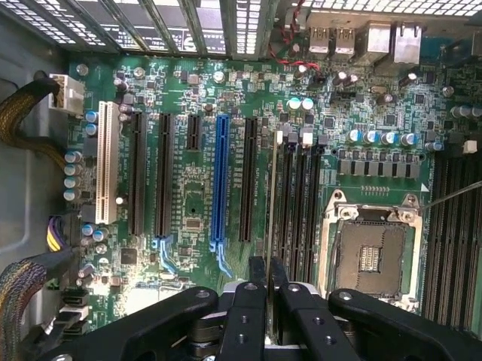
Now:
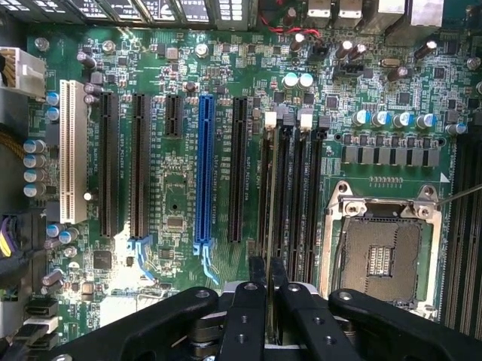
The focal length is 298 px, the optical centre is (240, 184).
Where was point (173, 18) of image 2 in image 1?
[195, 49]
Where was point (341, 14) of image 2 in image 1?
[337, 50]
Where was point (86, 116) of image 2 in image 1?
[118, 131]
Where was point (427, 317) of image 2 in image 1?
[410, 308]
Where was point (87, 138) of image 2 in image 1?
[118, 150]
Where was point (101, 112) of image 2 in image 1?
[132, 128]
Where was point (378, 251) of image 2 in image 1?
[368, 250]
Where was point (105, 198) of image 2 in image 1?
[134, 202]
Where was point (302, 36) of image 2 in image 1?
[304, 67]
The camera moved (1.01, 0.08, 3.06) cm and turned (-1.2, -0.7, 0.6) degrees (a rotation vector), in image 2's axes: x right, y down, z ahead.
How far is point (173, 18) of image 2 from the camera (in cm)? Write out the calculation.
In image 1: (195, 49)
Lens distortion: small
Corrected for the turn = (195, 49) rotated by (1.2, 0.7, -0.6) degrees = (197, 42)
Parallax in x = 197 - 173 = 24 px
Pixels from centre = 197 - 240 = -43 px
Depth = (focal length · move right - pixels from centre · move ahead) / parallax = (298 · 1.01 - (-43) · 3.06) / 24 = (300.98 - (-131.58)) / 24 = 432.56 / 24 = 18.0 cm
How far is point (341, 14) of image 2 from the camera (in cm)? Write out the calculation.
In image 1: (337, 50)
Lens distortion: small
Corrected for the turn = (337, 50) rotated by (1.2, 0.7, -0.6) degrees = (341, 41)
Parallax in y = 41 - 14 = 27 px
Pixels from centre = 41 - 184 = -143 px
Depth = (focal length · move down - pixels from centre · move ahead) / parallax = (298 · 0.08 - (-143) · 3.06) / 27 = (23.84 - (-437.58)) / 27 = 461.42 / 27 = 17.1 cm
